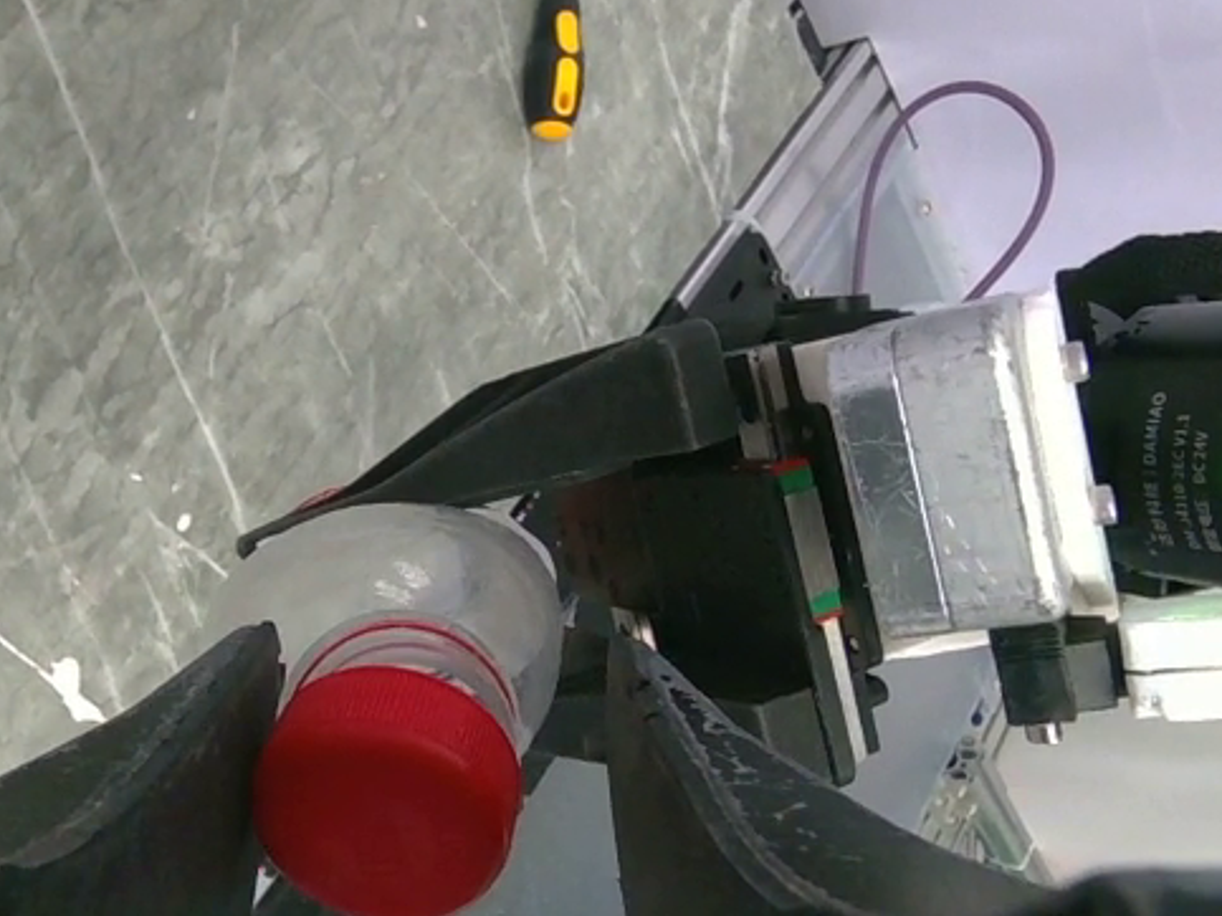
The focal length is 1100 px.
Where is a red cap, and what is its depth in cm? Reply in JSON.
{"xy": [388, 767], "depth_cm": 12.5}
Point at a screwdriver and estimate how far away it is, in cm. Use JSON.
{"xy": [552, 89], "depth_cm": 55.3}
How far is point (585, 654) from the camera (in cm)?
23.9
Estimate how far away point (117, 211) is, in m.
0.444
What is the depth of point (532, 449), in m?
0.215
